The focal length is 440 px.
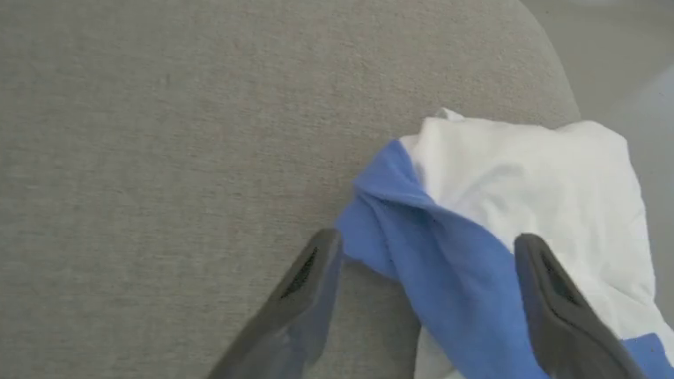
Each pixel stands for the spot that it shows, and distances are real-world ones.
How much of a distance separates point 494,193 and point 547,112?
13.9 centimetres

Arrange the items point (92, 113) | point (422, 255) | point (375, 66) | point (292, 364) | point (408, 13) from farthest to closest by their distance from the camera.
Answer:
point (408, 13) → point (375, 66) → point (92, 113) → point (422, 255) → point (292, 364)

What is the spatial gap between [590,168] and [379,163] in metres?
0.10

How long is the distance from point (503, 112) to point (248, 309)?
0.611 feet

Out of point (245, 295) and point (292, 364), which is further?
point (245, 295)

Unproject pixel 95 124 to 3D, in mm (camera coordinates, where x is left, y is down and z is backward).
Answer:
(97, -26, -194)

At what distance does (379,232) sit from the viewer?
159 mm

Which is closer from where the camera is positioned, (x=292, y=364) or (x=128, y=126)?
(x=292, y=364)

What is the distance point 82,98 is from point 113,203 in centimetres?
5.1

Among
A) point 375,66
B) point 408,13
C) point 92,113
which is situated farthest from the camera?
point 408,13

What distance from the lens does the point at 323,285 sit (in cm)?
8.8

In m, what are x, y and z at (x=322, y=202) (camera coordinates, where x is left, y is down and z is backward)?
(0.006, 0.006, -0.201)

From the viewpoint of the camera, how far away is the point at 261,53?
0.23 meters

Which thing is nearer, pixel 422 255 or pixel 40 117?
pixel 422 255

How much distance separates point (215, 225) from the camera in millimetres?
185

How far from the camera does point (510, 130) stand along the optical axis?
7.44 inches

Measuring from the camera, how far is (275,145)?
208 mm

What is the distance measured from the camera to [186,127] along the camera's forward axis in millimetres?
202

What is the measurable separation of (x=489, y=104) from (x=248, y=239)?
0.17 metres

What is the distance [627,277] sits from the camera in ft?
0.58

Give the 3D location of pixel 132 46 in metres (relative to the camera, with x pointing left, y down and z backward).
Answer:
(0.092, -0.065, -0.217)

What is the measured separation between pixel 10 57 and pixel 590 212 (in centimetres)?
25.7

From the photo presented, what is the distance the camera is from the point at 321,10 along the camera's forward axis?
0.26m
